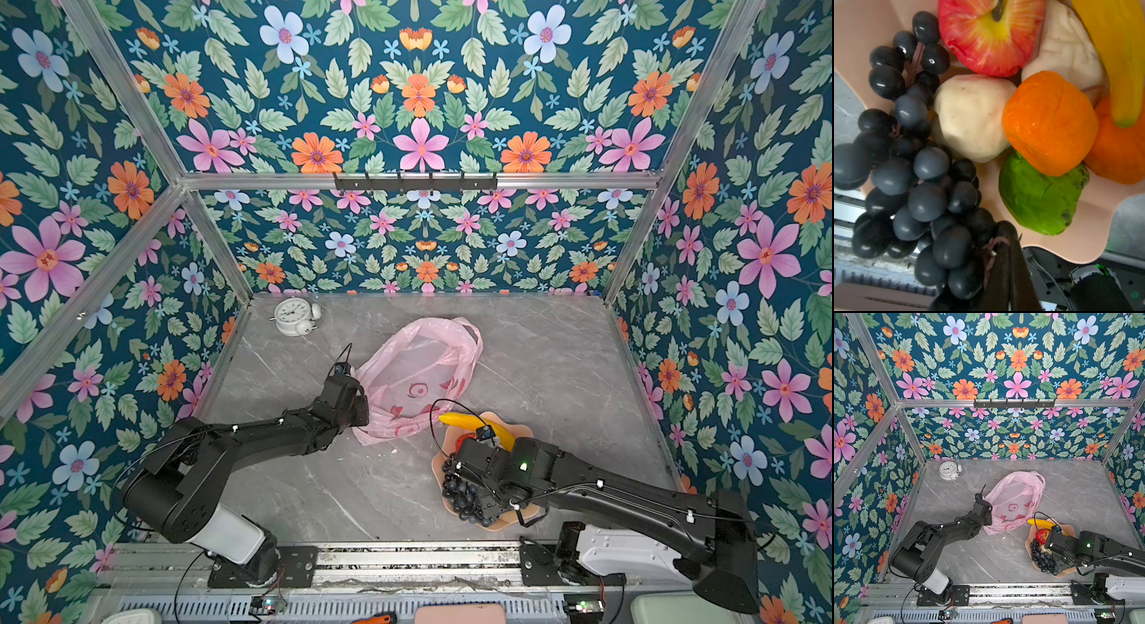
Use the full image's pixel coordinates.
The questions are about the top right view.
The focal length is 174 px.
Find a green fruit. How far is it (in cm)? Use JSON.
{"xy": [1039, 194], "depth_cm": 11.4}
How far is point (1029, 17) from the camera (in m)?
0.09
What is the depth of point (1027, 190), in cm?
11.7
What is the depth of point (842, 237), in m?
0.20
